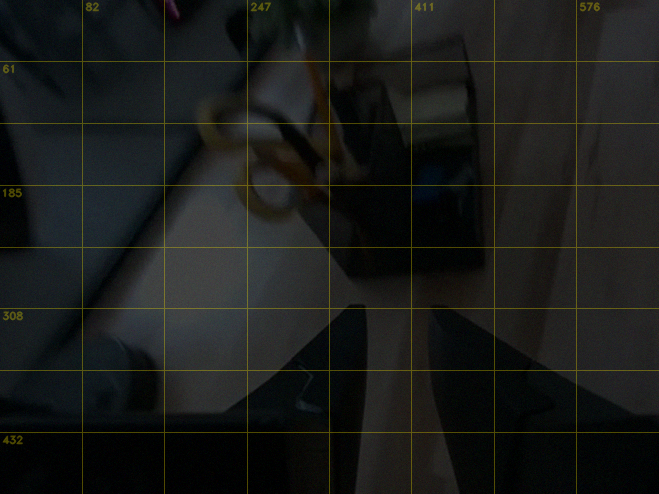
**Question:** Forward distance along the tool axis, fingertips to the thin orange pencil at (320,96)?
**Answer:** Close to 22 cm.

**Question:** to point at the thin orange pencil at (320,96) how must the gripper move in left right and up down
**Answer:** Translate 4 cm to the left and 5 cm up.

